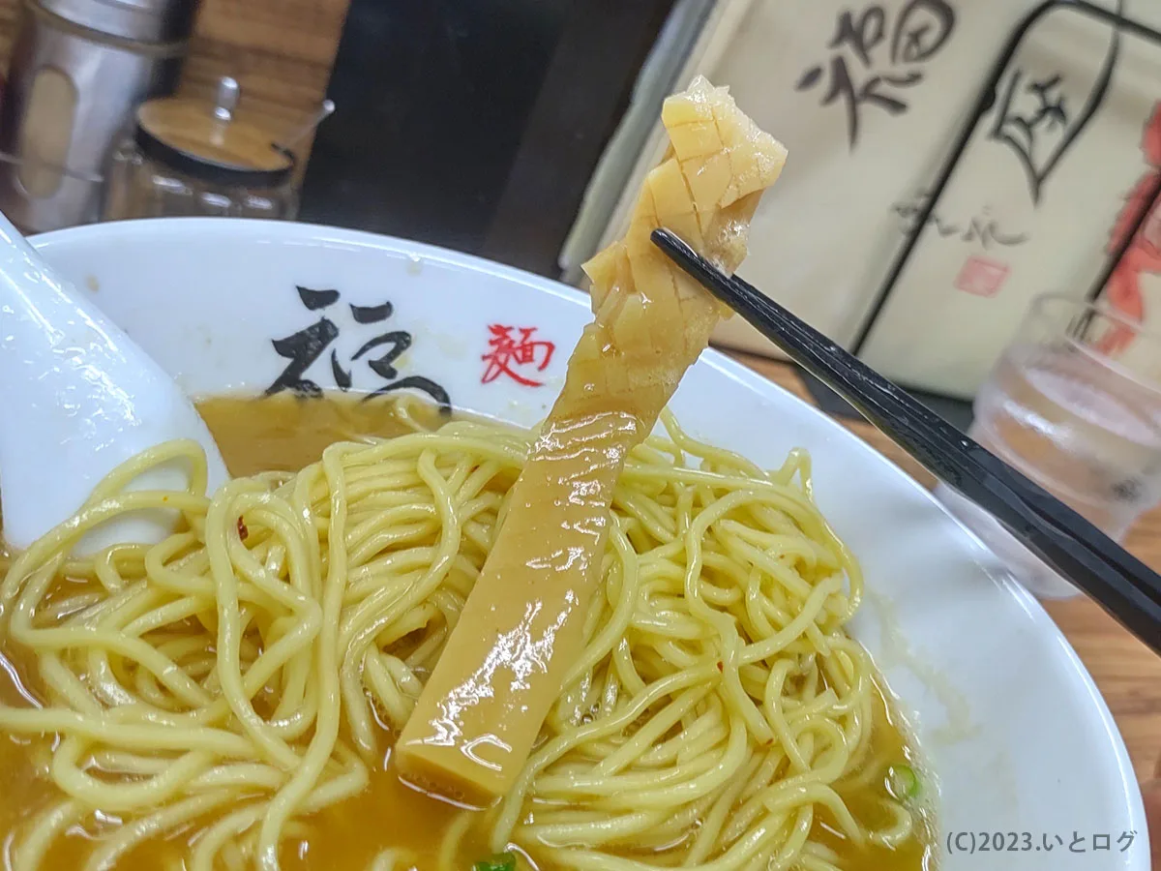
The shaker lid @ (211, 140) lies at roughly 19.0 inches from the camera.
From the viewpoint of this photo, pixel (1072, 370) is 19.9 inches away.
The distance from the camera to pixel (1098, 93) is 21.0 inches.
